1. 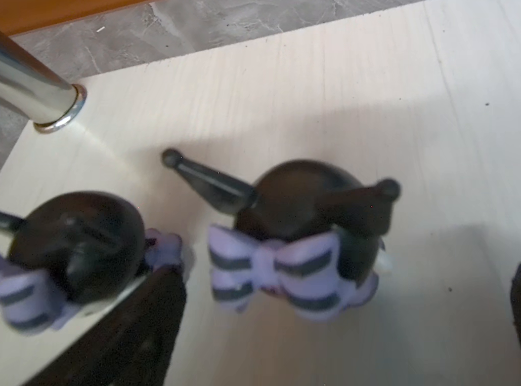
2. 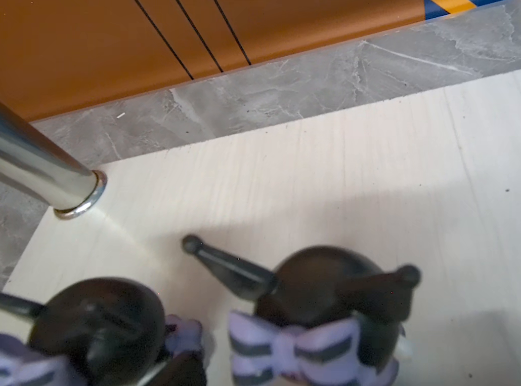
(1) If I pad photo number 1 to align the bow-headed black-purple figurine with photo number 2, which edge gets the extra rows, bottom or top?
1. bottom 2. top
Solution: 2. top
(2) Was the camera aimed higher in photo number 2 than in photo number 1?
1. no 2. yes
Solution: 2. yes
